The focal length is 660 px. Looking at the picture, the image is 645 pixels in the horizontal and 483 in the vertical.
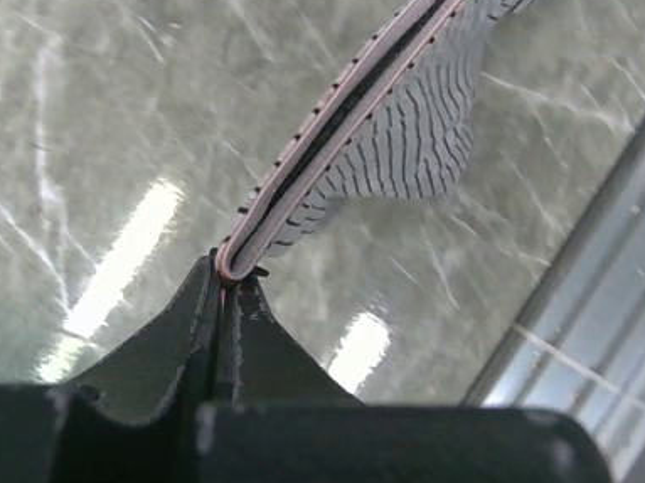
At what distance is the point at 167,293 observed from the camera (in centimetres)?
37.3

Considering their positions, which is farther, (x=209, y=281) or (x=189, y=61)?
(x=189, y=61)

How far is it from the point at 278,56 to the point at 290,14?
25 mm

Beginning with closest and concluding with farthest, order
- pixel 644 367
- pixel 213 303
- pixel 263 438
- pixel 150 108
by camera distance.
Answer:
pixel 263 438 → pixel 213 303 → pixel 150 108 → pixel 644 367

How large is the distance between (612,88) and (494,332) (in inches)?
6.11

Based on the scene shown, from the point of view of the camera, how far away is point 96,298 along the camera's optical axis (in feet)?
1.213

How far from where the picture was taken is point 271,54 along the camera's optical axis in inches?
14.64

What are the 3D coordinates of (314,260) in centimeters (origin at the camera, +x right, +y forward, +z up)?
(-0.6, 37.9, -1.0)

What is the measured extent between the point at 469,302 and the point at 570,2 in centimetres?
18.2

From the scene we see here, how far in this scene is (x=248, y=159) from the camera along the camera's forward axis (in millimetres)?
373

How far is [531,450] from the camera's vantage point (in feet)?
0.113

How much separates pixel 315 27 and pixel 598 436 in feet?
0.923

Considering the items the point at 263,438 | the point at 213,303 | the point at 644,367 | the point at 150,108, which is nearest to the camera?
the point at 263,438

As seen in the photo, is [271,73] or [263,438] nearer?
[263,438]

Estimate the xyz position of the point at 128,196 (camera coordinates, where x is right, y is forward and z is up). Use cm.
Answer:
(-11.1, 36.9, 2.6)

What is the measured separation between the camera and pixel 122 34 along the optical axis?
0.365 meters

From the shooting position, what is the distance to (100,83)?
14.36 inches

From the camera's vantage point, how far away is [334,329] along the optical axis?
381 millimetres

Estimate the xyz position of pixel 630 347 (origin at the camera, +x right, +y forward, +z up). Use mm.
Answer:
(173, 395, -59)

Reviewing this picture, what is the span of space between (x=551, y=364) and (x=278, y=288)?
0.160m

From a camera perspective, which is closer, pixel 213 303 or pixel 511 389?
pixel 213 303

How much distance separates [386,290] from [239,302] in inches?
10.73

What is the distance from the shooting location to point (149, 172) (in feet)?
1.211
